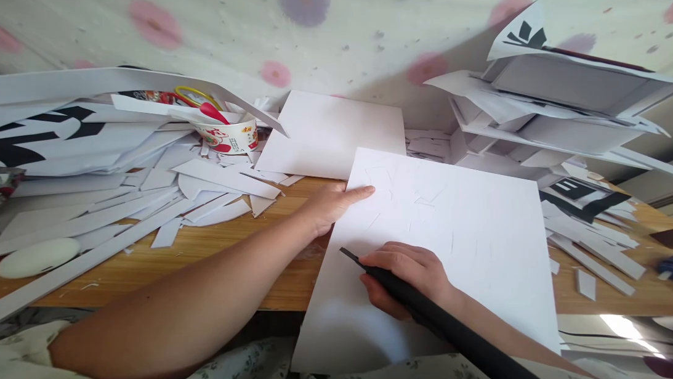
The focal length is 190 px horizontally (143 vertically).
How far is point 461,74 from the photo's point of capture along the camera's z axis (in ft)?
1.22

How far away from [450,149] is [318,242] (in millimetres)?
476

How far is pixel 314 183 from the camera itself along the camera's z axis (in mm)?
390

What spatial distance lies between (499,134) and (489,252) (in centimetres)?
27.7

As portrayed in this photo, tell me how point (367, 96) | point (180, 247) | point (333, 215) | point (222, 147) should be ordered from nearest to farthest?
point (333, 215) < point (180, 247) < point (222, 147) < point (367, 96)

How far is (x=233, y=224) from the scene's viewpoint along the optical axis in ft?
0.99

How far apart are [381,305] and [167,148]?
1.718 ft

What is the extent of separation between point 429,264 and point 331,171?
0.944ft

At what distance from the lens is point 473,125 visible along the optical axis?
33.1 centimetres

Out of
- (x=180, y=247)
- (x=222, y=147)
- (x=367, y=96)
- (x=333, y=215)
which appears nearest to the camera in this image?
(x=333, y=215)

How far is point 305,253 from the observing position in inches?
10.99

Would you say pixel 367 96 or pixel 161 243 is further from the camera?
pixel 367 96

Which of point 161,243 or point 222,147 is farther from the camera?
point 222,147

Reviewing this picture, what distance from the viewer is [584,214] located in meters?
0.38

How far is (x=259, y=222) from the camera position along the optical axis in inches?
12.15

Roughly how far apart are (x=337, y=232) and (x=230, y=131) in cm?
32.8

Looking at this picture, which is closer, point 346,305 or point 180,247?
point 346,305

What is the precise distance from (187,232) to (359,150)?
11.38 inches

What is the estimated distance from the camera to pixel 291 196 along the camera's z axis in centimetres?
36.0

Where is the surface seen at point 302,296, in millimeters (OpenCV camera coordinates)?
(-38, 165, 237)

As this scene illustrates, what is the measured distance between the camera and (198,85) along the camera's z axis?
0.41 meters

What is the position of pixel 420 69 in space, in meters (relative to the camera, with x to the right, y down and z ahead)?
(0.210, -0.401, 0.448)

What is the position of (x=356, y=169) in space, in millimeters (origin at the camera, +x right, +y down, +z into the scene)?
(29, -40, 277)
